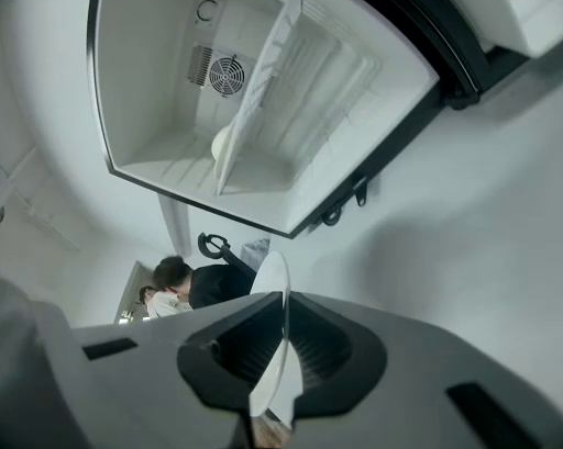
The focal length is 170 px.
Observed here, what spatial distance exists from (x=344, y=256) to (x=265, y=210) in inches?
7.76

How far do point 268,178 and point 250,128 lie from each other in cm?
13.9

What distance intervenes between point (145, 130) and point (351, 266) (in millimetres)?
506

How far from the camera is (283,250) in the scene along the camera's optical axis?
55.5 centimetres

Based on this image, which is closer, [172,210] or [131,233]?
[172,210]

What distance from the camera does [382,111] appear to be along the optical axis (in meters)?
0.18

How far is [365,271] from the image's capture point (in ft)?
0.74

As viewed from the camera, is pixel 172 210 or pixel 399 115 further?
pixel 172 210

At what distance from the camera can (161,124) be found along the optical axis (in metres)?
0.33

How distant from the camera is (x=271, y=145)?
0.42m

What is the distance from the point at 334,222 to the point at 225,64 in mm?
405

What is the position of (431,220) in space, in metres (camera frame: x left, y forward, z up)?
(-0.171, 0.151, 0.002)

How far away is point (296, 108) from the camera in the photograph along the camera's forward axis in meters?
0.33

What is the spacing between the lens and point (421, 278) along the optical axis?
0.15 meters

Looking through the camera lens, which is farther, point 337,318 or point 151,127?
point 151,127

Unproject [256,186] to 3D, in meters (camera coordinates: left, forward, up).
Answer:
(0.061, 0.398, 0.094)

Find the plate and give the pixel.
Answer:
[274, 278]

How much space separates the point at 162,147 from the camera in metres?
0.32
